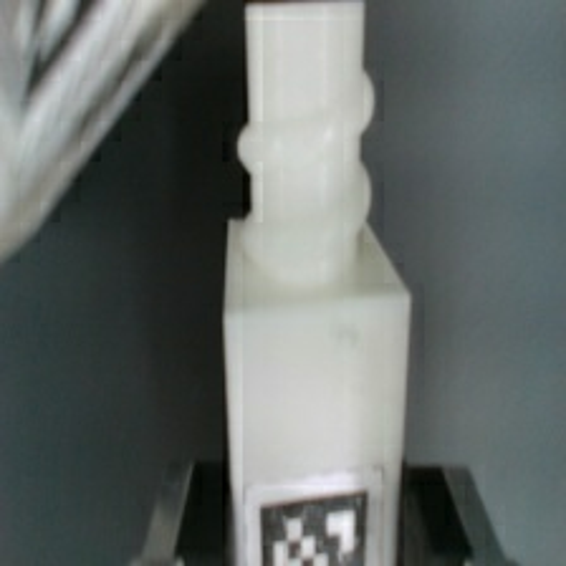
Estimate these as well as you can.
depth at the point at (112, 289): 4.6 inches
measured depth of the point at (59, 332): 4.7 inches
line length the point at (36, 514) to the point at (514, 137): 6.3 inches
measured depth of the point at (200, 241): 4.6 inches
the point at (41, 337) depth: 4.7 inches
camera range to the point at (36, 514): 5.0 inches
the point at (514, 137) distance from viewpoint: 4.7 inches
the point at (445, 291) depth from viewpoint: 4.9 inches
